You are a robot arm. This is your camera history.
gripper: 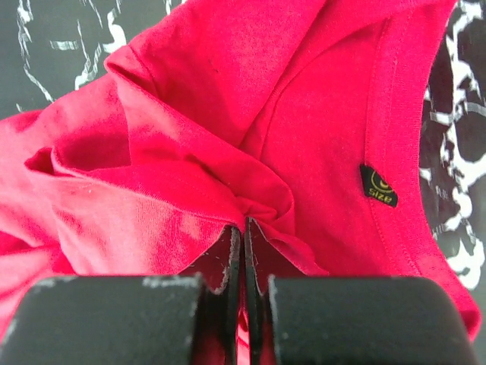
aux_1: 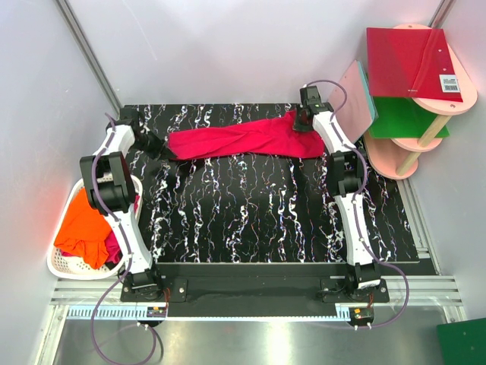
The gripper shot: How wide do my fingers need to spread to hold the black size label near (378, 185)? That'd be about 1.1 centimetres.
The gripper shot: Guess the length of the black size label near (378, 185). It measures roughly 2.2 centimetres.
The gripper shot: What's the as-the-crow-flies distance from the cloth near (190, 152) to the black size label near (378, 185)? 8.8 centimetres
